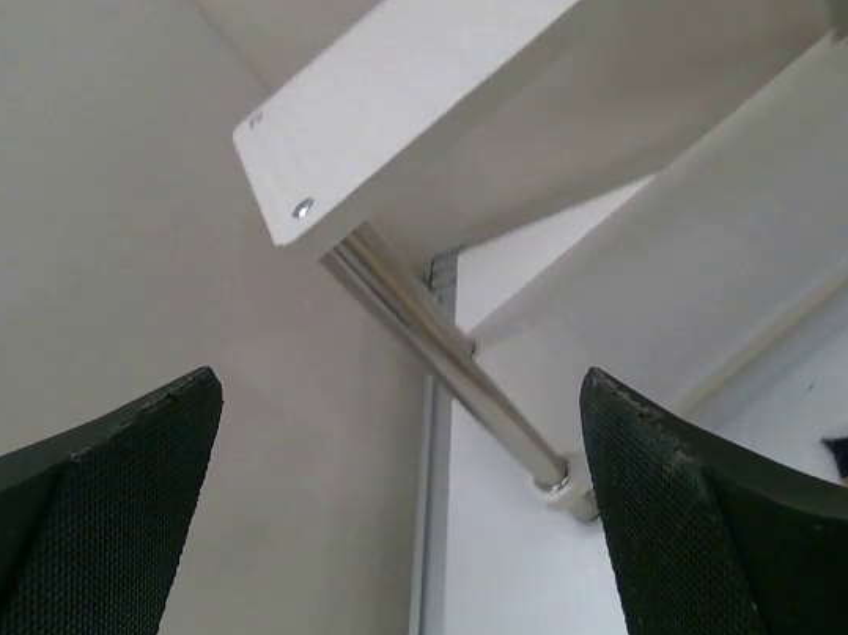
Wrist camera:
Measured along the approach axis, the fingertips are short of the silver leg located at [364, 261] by 0.122m.
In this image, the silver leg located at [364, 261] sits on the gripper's left.
